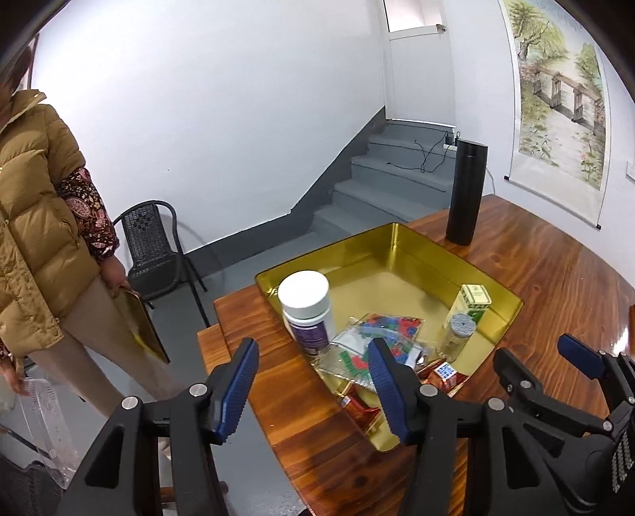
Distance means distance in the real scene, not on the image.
Prompt: Length of the straight line joining the point at (167,197) and the point at (322,91)? Roughly is fine.
Response: 1340 mm

Prompt: Distance of the point at (371,178) relative to the point at (324,351)? Roughly is fine.
Response: 1871 mm

Prompt: Compared with the point at (371,178), is the point at (322,91) farther from the camera? Yes or no?
Response: No

Prompt: Between the point at (324,351) and the point at (475,454), which is nearer the lens?
Response: The point at (475,454)

Prompt: Depth of the point at (160,420) from the viewer? Roughly is fine.
Response: 60 mm

